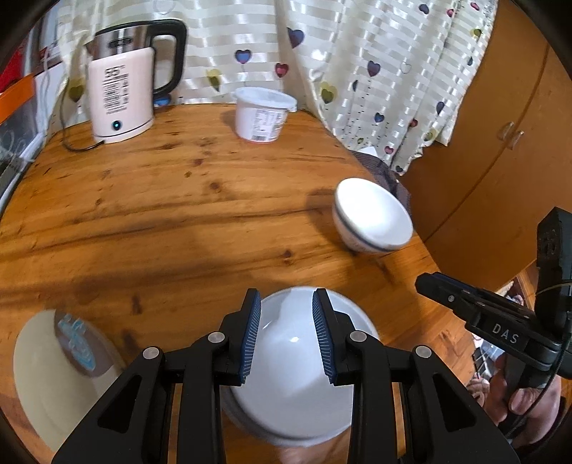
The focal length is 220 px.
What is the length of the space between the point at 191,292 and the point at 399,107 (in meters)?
0.930

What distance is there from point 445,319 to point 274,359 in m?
0.282

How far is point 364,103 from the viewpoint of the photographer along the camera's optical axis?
68.7cm

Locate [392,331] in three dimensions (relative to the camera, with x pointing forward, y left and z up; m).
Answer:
(0.223, -0.129, -0.109)

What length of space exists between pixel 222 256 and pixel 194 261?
31 millimetres

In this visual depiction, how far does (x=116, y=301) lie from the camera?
0.534 feet

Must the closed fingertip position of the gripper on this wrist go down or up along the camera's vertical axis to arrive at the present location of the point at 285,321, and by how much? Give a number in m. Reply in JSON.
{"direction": "down", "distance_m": 0.023}

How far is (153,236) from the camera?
0.217 m

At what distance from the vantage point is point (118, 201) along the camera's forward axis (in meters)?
0.228

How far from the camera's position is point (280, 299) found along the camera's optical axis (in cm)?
15.2

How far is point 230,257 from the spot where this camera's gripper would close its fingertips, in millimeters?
116

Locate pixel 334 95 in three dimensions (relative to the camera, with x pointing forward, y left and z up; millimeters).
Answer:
(579, -160, 459)

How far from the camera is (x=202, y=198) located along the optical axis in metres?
0.269

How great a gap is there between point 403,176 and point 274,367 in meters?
1.081

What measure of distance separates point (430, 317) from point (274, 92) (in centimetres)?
48.1

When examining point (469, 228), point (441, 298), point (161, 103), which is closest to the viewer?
point (441, 298)

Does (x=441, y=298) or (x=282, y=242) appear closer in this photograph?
(x=441, y=298)

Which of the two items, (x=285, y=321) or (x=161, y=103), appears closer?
(x=285, y=321)

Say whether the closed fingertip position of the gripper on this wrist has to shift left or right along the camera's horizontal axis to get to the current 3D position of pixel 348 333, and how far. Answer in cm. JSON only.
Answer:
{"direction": "right", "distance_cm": 2.6}

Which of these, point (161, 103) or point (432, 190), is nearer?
point (161, 103)

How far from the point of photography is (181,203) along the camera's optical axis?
0.255 meters

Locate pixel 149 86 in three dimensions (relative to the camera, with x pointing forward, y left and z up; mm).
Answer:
(283, 257, 292)

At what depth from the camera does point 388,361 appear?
66 millimetres

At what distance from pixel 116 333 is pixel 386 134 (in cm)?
103.4

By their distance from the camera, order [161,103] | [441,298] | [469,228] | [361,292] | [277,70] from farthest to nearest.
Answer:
[469,228], [277,70], [161,103], [361,292], [441,298]

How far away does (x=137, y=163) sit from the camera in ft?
0.912

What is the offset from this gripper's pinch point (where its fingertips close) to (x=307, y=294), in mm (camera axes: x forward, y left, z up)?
(30, -18, -7)
